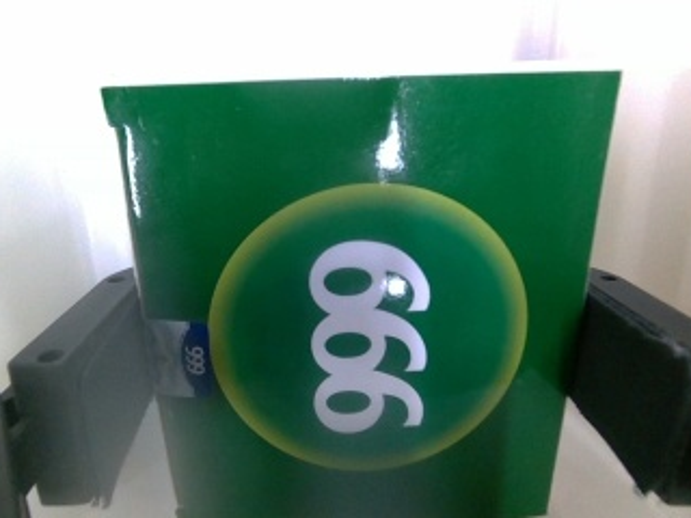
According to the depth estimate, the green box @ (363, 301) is 73 millimeters from the camera.
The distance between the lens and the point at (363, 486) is 83 millimeters.
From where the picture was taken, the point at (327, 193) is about 69 millimeters away.
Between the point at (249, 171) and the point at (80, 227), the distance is 117 millimeters.
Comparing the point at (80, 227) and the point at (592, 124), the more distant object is the point at (80, 227).
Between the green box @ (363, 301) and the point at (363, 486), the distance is 35 millimeters.
